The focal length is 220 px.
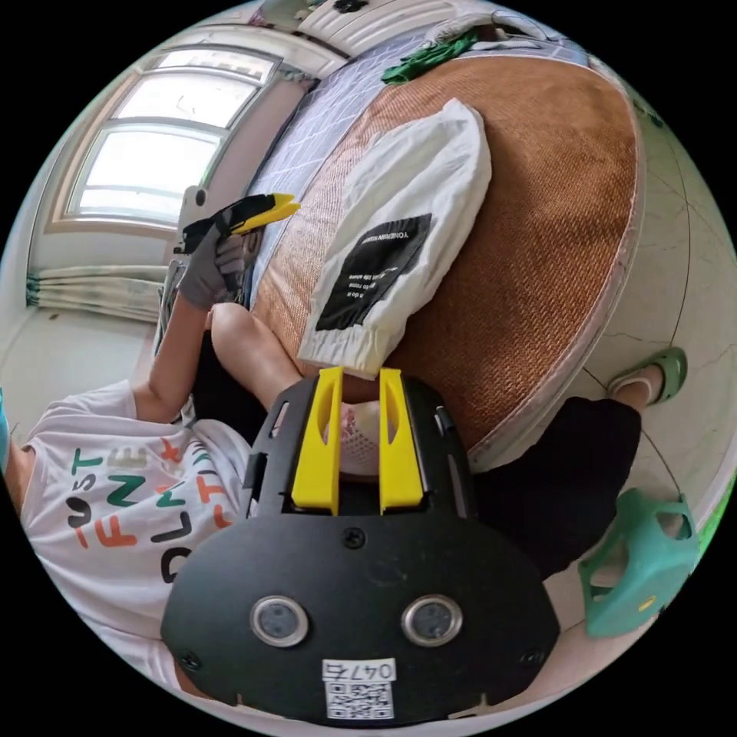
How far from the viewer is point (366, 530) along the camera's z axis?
0.05 metres

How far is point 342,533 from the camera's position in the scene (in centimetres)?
4.6

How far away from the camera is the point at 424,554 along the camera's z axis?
41 mm

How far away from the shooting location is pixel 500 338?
92mm

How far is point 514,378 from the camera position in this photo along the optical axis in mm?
88

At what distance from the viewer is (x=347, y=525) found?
48mm

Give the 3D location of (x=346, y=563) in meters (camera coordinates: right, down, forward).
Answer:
(-0.005, 0.044, 0.040)

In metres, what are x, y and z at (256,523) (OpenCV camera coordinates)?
(-0.030, 0.040, 0.046)

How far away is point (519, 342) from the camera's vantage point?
87mm

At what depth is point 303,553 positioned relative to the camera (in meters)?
0.04

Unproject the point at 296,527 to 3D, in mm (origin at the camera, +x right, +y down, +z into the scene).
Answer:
(-18, 39, 46)

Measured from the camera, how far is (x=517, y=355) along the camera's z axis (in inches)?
3.44
